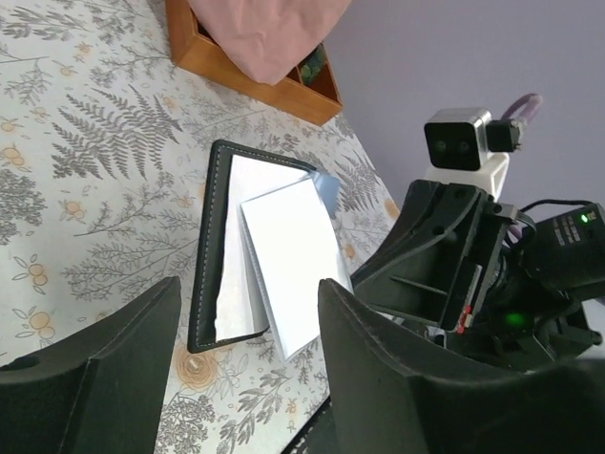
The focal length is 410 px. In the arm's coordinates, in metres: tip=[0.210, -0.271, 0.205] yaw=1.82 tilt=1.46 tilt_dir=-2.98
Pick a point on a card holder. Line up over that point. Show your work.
Card holder: pixel (201, 336)
Spot straight below the gripper: (75, 381)
Offset right in the image ≈ 0.016 m
Offset up in the image ≈ 0.000 m
Image right, in the arm's axes = (cos(yaw), sin(yaw)) = (cos(1.82), sin(1.82)) = (-0.247, 0.969)
Image up, in the arm's axes = (-sin(yaw), cos(yaw)) = (-0.969, -0.247)
Move = offset right × image right + offset up × image up = 0.016 × (-0.247, 0.969) + 0.000 × (-0.969, -0.247) = (-0.004, 0.016) m
Target = tip + move = (0.210, -0.271) + (-0.004, 0.016) = (0.206, -0.255) m
Distance to move = √((-0.004)² + 0.016²) = 0.016 m
Lined up to begin with (within 0.02 m)? 0.016 < 0.02, so yes
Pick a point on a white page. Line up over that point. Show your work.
White page: pixel (288, 225)
Spot straight below the gripper: (75, 381)
Offset right in the image ≈ 0.044 m
Offset up in the image ≈ 0.057 m
Image right, in the arm's axes = (cos(yaw), sin(yaw)) = (cos(1.82), sin(1.82)) = (-0.247, 0.969)
Image up, in the arm's axes = (-sin(yaw), cos(yaw)) = (-0.969, -0.247)
Move = offset right × image right + offset up × image up = 0.044 × (-0.247, 0.969) + 0.057 × (-0.969, -0.247) = (-0.066, 0.029) m
Target = tip + move = (0.210, -0.271) + (-0.066, 0.029) = (0.144, -0.242) m
Distance to move = √((-0.066)² + 0.029²) = 0.072 m
Lined up to begin with (within 0.02 m)? 0.072 ≥ 0.02, so no
